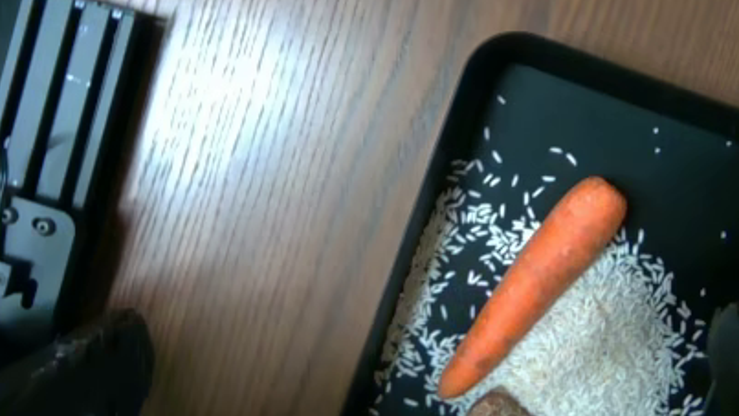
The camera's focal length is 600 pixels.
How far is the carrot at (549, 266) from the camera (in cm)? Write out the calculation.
Physical span ≈ 13.2 cm
Endpoints: (452, 396), (609, 187)
Span in the image = √((609 − 452)² + (396 − 187)²) = 261 px
Distance = focal length × physical span ÷ span in the image = 600 × 13.2 ÷ 261 = 30.3 cm
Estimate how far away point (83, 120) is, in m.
0.295
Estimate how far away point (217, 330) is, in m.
0.318
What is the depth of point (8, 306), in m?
0.290
